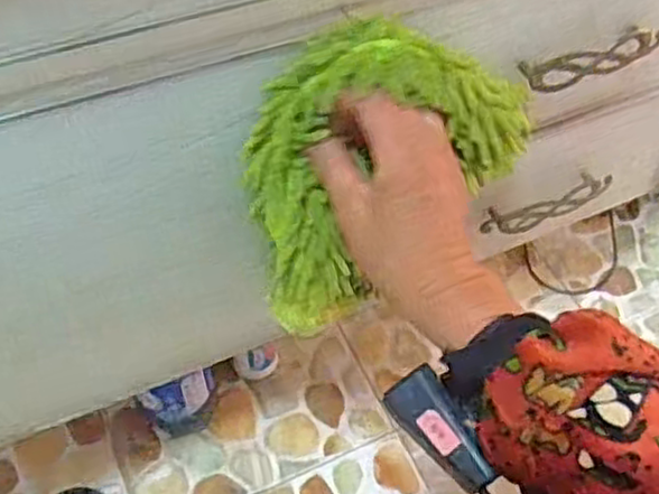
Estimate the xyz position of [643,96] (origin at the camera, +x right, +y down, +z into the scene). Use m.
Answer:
(0.261, -0.125, 0.650)

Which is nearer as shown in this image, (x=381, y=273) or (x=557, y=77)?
(x=381, y=273)

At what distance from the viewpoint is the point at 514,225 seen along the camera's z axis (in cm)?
66.1

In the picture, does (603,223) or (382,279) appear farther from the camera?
(603,223)

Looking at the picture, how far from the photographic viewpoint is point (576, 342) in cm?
37.5

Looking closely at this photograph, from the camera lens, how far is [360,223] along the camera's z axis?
44.2 cm

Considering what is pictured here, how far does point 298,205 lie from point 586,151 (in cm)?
30.4

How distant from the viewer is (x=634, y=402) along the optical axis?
37.6 centimetres

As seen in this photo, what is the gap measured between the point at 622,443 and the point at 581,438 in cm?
2.0

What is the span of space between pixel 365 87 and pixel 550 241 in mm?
763

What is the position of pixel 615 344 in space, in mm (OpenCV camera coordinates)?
(136, 46, 376)

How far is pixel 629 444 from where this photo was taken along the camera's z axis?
1.183ft

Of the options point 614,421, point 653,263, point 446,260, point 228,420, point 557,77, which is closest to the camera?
point 614,421

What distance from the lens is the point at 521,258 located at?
1.111m

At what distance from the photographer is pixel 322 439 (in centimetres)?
94.2

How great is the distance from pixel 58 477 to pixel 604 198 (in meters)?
0.660

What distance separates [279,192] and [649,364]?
0.752ft

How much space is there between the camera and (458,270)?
44.1cm

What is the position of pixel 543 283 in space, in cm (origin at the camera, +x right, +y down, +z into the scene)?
(28.9, 5.0, 107.4)

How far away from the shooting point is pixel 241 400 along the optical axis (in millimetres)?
970

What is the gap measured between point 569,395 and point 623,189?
0.358 meters

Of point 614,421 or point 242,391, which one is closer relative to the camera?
point 614,421

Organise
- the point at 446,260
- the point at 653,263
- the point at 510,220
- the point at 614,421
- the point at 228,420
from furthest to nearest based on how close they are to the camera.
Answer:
the point at 653,263 → the point at 228,420 → the point at 510,220 → the point at 446,260 → the point at 614,421
